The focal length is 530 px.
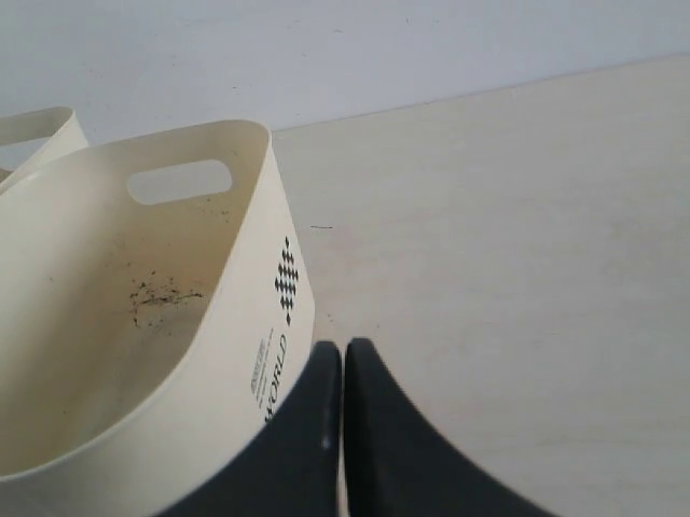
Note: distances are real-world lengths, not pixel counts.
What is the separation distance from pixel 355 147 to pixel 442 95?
133 millimetres

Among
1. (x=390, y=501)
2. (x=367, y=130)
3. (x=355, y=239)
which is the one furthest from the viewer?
(x=367, y=130)

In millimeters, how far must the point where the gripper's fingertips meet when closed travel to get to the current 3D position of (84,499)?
105

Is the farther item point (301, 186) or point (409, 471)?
point (301, 186)

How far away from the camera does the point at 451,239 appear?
433 millimetres

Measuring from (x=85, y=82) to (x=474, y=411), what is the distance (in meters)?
0.620

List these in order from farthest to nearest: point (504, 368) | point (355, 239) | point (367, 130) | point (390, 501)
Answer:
1. point (367, 130)
2. point (355, 239)
3. point (504, 368)
4. point (390, 501)

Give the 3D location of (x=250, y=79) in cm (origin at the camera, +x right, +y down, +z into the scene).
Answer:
(-11.3, -19.1, 65.2)

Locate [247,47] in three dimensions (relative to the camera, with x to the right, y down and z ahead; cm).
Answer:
(-11.3, -22.0, 62.8)

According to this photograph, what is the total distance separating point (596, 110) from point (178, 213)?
428 millimetres

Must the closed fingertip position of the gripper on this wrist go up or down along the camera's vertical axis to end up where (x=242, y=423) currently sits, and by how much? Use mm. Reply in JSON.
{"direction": "down", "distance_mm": 45}

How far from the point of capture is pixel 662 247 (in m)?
0.373

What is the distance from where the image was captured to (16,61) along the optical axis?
2.187ft

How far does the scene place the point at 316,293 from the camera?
418 mm

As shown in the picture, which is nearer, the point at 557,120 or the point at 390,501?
the point at 390,501

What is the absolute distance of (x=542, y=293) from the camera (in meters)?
0.364

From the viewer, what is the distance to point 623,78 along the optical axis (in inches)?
23.40

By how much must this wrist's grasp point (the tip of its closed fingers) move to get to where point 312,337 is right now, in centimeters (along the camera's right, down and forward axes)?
(-2.2, 4.1, 25.9)

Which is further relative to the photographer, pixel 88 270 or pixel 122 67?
pixel 122 67

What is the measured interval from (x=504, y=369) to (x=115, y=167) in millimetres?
287

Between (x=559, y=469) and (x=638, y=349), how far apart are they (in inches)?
3.66

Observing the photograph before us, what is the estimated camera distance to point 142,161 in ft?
1.189

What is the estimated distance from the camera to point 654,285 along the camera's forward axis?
1.139ft

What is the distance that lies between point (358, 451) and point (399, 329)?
283 mm

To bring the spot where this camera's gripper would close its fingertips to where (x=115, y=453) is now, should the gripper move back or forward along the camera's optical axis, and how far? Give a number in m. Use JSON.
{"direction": "forward", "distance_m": 0.046}

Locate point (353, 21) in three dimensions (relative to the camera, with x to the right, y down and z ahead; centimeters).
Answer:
(1.1, -24.0, 59.9)

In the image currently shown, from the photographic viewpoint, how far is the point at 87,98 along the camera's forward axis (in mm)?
690
